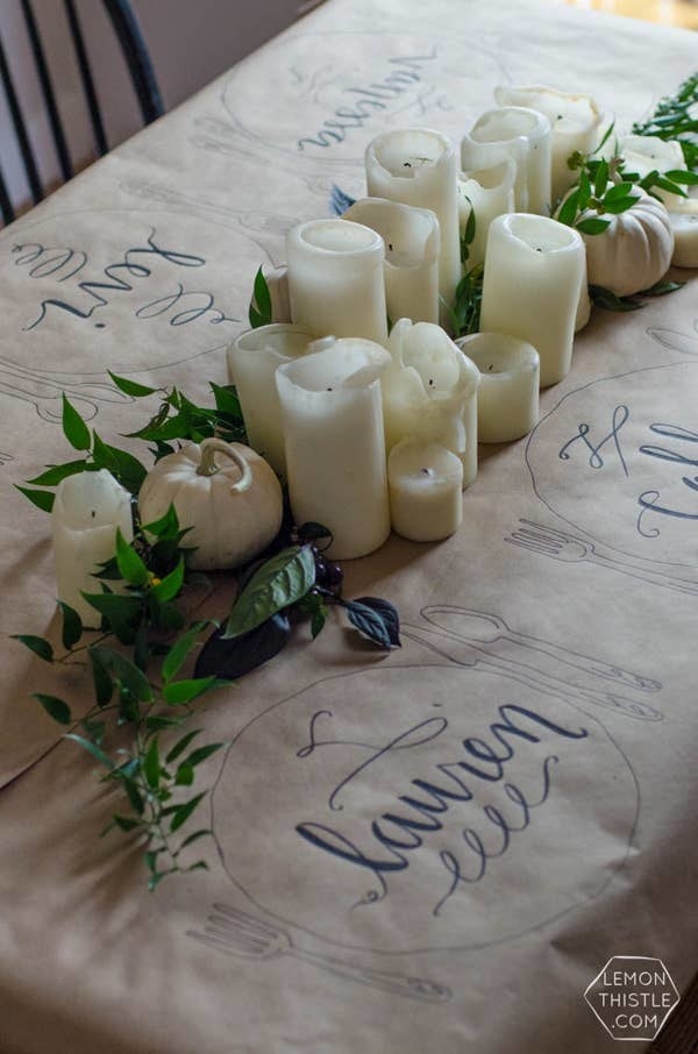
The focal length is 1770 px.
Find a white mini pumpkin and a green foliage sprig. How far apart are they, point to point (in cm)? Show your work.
White mini pumpkin: pixel (216, 501), depth: about 120.6 cm
Green foliage sprig: pixel (168, 635), depth: about 119.9 cm
Offset across the image: about 9.7 cm
Depth offset = 120.6 - 119.9 = 0.7 cm
Total distance = sqrt(offset across the image^2 + depth offset^2) = sqrt(9.7^2 + 0.7^2) = 9.7 cm
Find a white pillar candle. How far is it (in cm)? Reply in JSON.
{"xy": [336, 443], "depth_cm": 119.3}
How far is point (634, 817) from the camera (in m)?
1.08
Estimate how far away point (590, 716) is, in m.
1.13
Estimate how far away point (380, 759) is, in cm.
111.3
